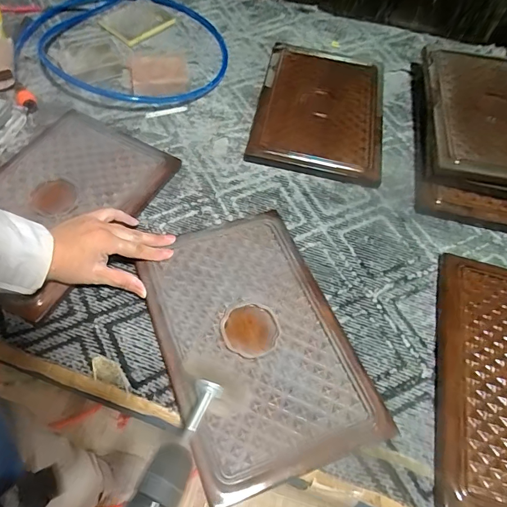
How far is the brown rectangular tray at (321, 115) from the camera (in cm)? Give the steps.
Opposite edges: (257, 103), (382, 130)
Actual size ~ 22.1 cm
Apparent size = sqrt((382 - 257)**2 + (130 - 103)**2) = 128 px
Focal length ~ 400 px
Depth = focal length * actual size / apparent size = 400 * 22.1 / 128 = 69.1 cm
